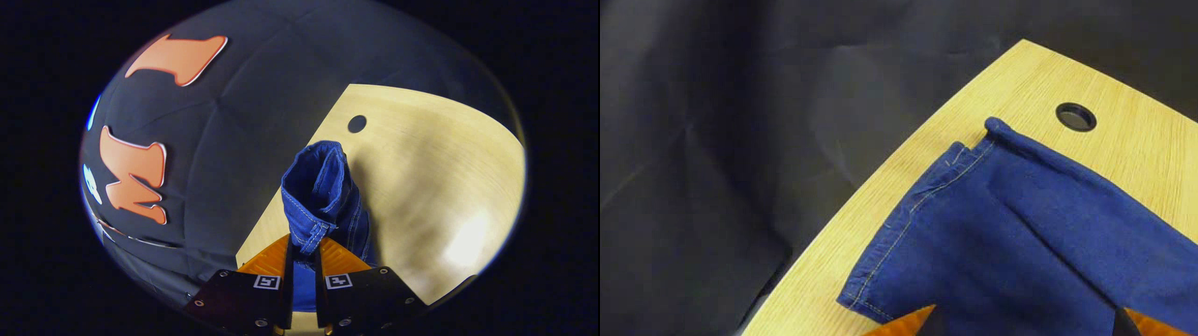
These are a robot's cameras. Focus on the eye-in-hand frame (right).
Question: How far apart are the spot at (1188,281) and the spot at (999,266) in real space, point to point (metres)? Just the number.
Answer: 0.185

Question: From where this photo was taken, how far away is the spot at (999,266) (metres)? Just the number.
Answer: 0.233

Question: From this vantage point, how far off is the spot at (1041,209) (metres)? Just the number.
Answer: 0.260

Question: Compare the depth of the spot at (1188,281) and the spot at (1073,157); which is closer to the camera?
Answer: spot at (1188,281)

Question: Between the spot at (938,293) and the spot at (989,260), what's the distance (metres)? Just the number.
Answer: 0.049

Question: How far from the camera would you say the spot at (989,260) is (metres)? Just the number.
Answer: 0.236

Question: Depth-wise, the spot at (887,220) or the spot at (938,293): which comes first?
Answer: spot at (938,293)

